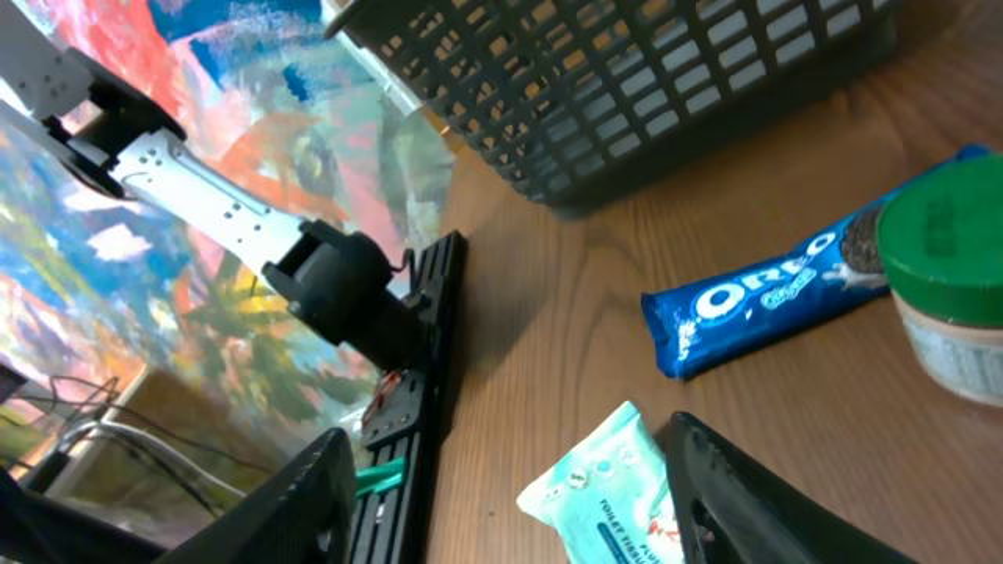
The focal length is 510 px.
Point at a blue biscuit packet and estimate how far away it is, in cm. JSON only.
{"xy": [715, 318], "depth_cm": 29.6}
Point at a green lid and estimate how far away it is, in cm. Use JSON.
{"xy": [942, 218], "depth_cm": 18.9}
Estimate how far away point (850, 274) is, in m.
0.264
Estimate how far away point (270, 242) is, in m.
0.430
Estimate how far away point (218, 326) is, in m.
1.390
